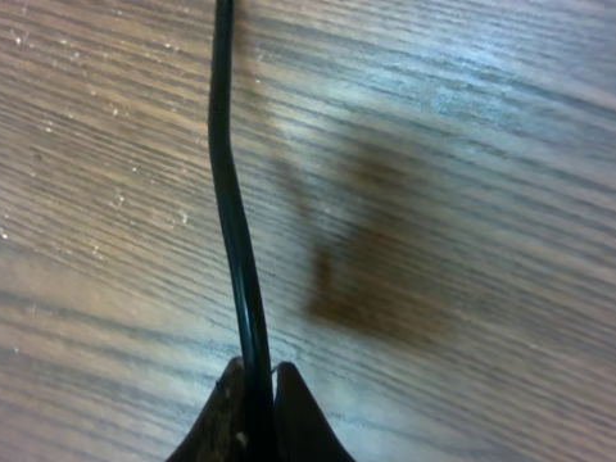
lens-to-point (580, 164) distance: 10.5 cm.
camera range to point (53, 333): 13.7 cm.
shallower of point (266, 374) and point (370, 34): Point (266, 374).
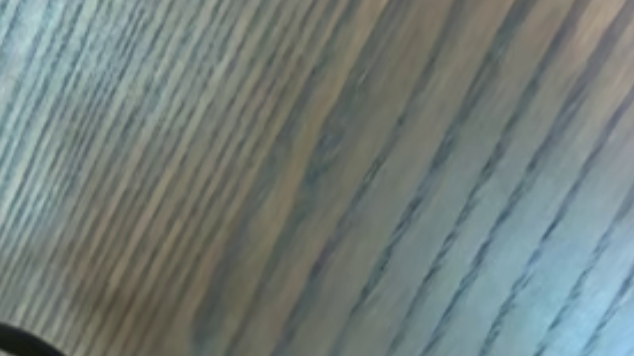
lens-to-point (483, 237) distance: 17.7 cm.
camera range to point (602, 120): 17.6 cm.
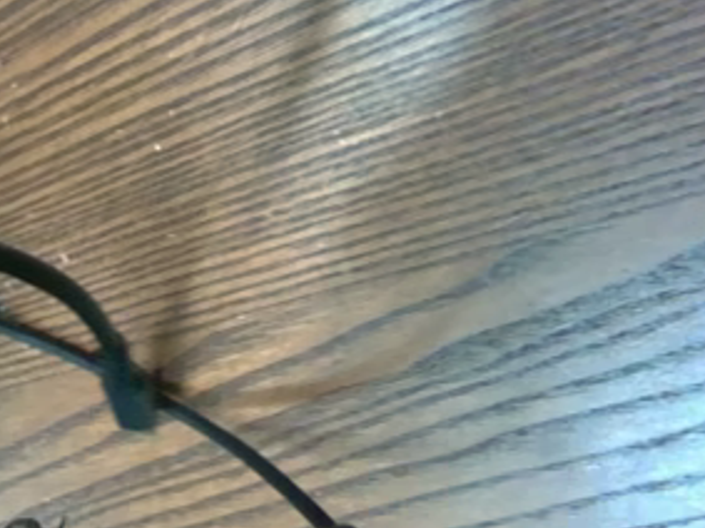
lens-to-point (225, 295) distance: 19.0 cm.
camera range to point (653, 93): 15.3 cm.
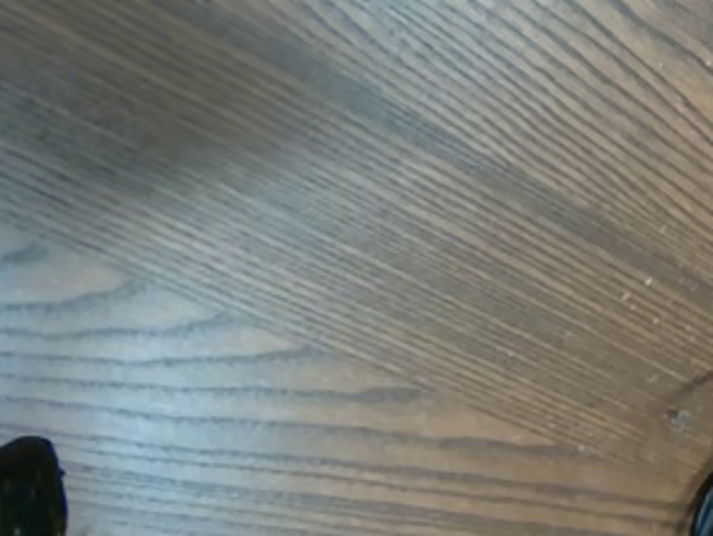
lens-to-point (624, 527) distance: 36.2 cm.
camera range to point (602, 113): 26.8 cm.
